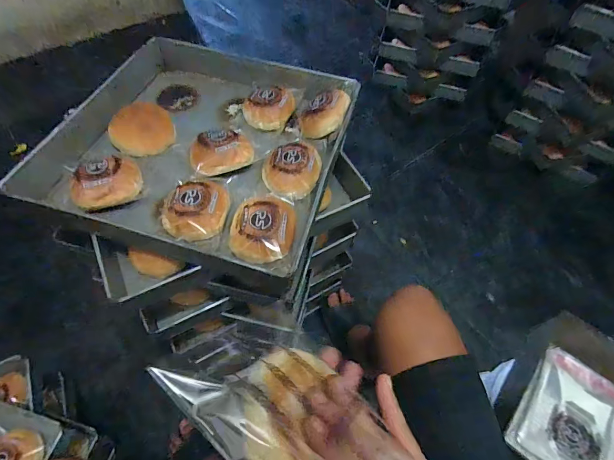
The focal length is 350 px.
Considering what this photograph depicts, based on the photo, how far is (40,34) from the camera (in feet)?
5.465

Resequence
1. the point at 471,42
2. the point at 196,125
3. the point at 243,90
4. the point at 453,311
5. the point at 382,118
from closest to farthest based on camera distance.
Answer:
the point at 196,125
the point at 243,90
the point at 453,311
the point at 471,42
the point at 382,118

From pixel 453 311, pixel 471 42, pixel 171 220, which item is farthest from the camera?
pixel 471 42

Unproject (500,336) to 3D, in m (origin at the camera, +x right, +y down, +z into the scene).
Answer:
(0.555, 0.306, 1.006)

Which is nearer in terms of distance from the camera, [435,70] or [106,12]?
[435,70]

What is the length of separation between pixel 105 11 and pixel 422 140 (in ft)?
5.536

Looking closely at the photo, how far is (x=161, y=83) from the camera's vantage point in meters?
0.683

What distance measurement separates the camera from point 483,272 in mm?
1068

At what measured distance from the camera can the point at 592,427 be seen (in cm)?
58.5

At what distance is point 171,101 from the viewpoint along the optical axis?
67.2cm

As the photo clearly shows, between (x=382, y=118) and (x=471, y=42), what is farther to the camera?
(x=382, y=118)

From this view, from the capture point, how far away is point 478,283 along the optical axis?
3.494 ft

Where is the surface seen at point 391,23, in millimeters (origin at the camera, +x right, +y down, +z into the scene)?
(352, -855, 1452)

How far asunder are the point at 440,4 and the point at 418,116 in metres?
0.439

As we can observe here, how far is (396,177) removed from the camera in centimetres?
133.4

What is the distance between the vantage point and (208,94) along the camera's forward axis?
68.2 centimetres

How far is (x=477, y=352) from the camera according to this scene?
3.388ft

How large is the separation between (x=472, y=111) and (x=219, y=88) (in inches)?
49.71

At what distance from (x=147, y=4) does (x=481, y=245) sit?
1990mm

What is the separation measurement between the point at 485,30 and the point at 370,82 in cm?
47.9

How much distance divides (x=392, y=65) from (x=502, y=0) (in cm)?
44.3

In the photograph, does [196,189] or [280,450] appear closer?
[280,450]

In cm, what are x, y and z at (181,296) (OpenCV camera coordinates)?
(-22.6, 12.0, 63.0)
